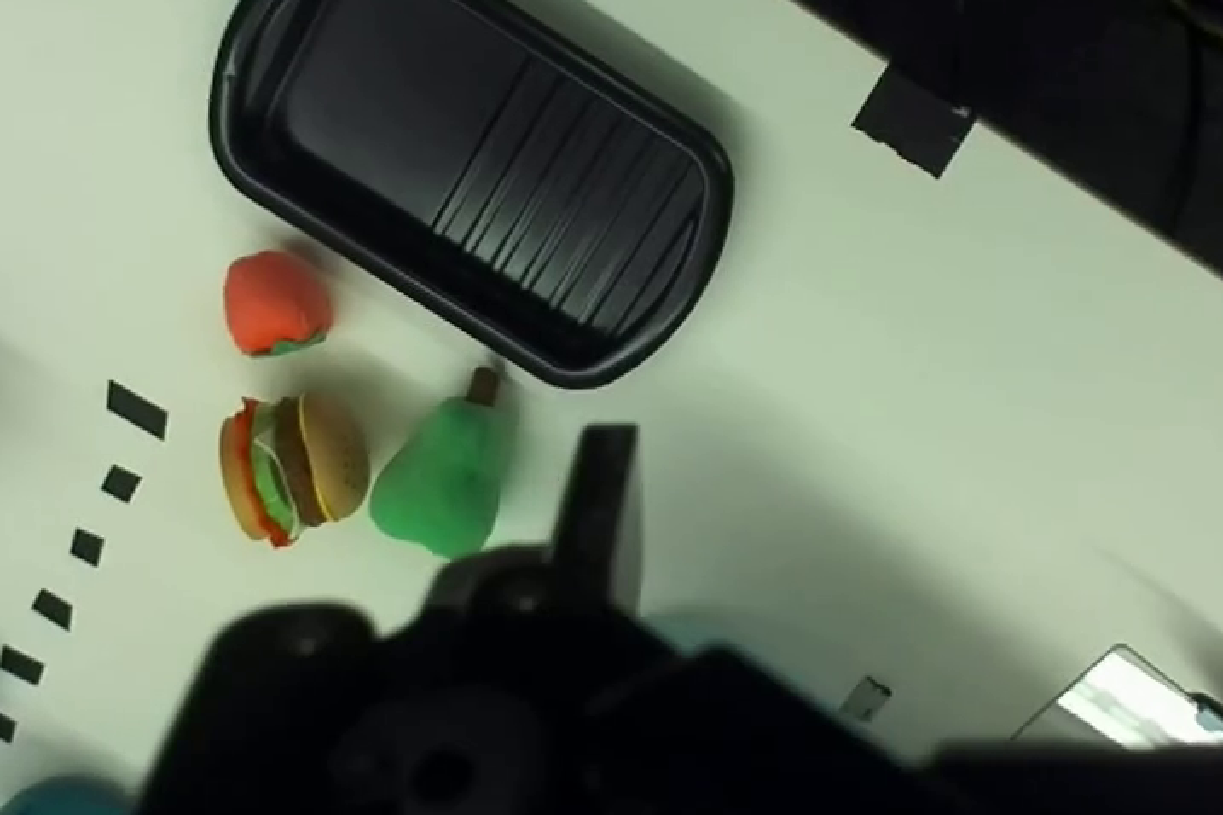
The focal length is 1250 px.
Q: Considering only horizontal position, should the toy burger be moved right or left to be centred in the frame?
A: right
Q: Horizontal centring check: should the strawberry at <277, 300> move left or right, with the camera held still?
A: right
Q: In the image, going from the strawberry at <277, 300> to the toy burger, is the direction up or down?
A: down
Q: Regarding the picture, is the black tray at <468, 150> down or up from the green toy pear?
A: up
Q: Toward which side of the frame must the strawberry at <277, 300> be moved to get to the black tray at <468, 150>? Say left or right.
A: right
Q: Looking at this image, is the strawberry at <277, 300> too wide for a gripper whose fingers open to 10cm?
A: no
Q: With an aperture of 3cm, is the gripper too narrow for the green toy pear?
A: yes
